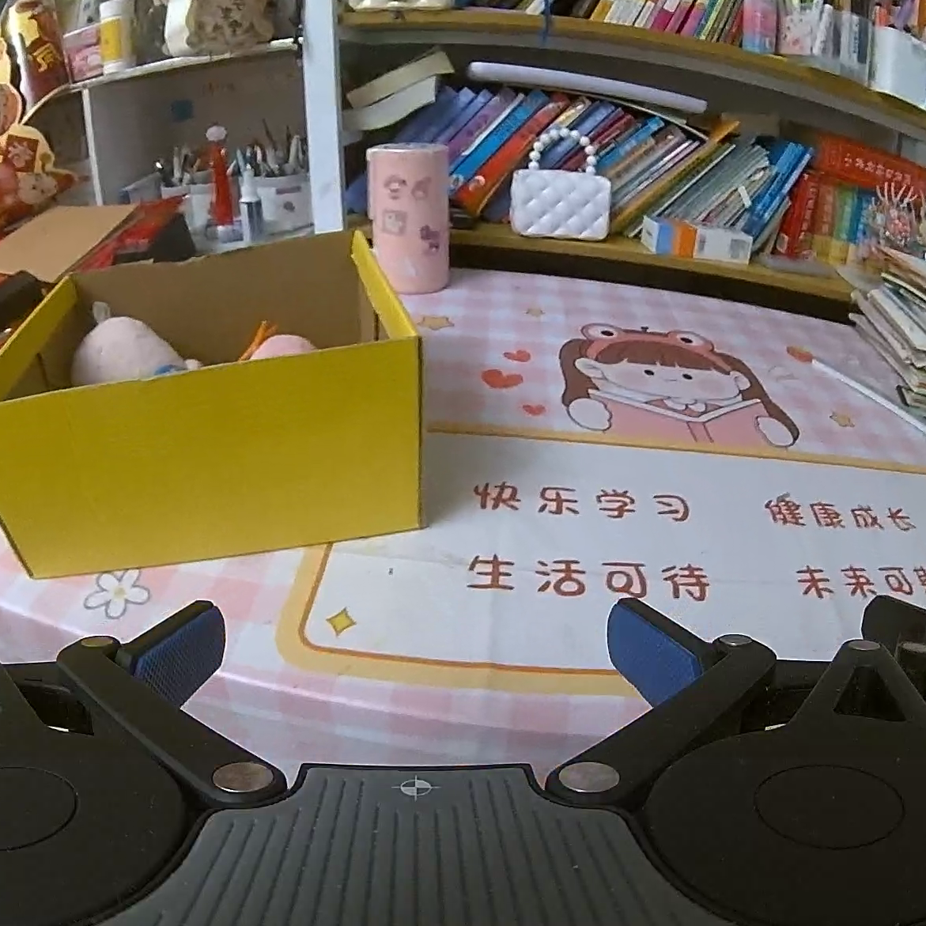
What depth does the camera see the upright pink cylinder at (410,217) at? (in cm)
58.0 cm
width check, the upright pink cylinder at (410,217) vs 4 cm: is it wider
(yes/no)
yes
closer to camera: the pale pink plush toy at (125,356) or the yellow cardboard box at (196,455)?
the yellow cardboard box
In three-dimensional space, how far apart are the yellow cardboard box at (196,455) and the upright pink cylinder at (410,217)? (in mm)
413 mm
